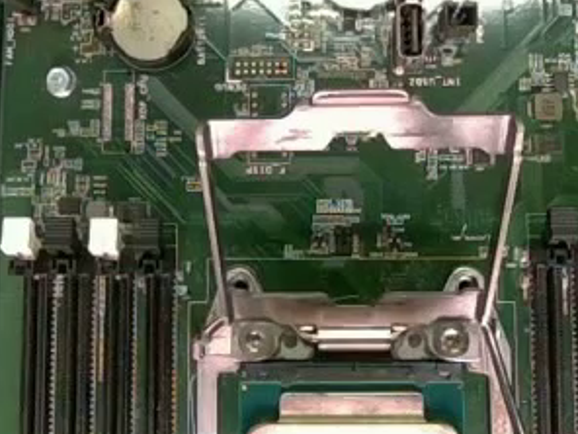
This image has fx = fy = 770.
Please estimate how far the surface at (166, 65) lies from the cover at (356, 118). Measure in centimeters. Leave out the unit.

7.4

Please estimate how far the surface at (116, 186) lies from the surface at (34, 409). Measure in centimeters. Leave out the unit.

5.8

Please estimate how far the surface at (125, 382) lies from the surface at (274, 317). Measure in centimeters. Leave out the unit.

4.0

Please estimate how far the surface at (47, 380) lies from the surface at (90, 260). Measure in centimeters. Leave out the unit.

3.1

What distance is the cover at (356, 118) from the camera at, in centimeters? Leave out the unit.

14.0

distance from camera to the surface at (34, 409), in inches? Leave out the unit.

7.6

